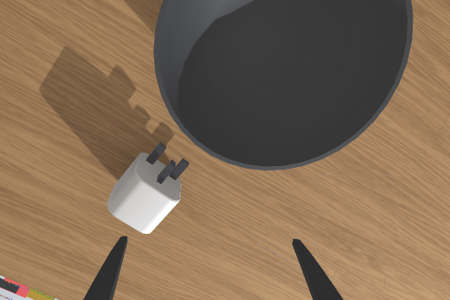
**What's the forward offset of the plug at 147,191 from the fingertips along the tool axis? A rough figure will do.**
6 cm.

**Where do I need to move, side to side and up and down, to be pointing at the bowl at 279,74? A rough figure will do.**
Right 5 cm; up 6 cm.

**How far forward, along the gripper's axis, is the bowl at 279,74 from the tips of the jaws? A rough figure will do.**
11 cm.

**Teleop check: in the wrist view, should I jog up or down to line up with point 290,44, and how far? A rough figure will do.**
Up 8 cm.

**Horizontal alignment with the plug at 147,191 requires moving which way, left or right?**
Left.

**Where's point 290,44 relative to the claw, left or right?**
Right.

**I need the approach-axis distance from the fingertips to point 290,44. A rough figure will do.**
11 cm.

